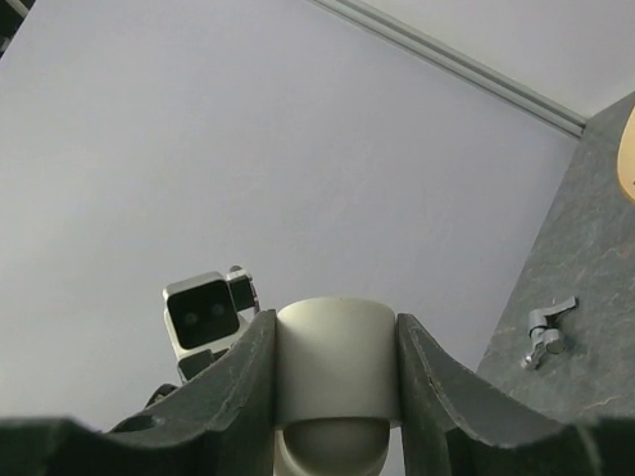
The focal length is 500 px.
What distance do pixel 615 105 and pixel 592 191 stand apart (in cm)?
16.2

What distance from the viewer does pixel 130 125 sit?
85.7cm

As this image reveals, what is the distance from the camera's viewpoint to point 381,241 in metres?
0.85

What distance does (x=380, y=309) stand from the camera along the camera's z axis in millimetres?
132

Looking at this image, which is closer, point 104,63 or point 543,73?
point 543,73

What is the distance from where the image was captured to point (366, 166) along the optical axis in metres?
0.86

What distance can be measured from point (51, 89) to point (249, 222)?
0.39 m

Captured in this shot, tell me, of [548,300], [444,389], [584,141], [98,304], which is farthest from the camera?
[98,304]

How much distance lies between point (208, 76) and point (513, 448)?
0.90 m

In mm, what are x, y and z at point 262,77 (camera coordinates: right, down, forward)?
(-93, -273, 870)

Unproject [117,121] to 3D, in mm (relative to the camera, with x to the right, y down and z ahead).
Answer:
(-331, -193, 857)

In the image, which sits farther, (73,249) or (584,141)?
(73,249)

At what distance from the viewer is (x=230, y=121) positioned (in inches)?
33.94

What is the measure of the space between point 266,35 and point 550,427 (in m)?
0.90

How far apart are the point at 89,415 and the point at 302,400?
82.4 cm

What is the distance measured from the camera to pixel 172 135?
2.813ft

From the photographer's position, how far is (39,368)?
81.9 centimetres

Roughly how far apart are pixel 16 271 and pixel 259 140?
445mm

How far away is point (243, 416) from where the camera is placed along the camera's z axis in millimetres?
82

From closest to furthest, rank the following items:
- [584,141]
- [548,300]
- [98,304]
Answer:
[548,300]
[584,141]
[98,304]

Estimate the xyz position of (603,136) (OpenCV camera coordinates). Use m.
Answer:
(0.420, -0.149, 0.710)

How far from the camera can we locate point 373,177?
85.8cm
